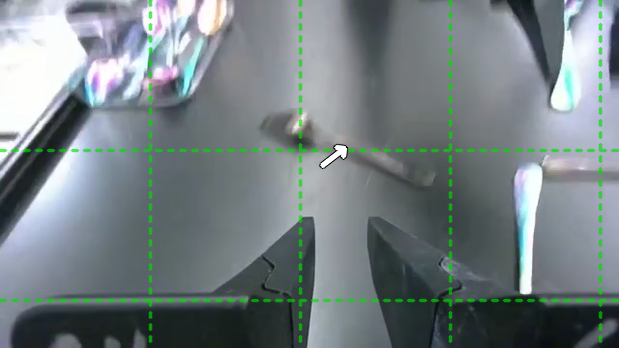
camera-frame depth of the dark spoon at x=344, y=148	28.8 cm.
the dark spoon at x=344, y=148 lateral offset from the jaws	1.9 cm to the right.
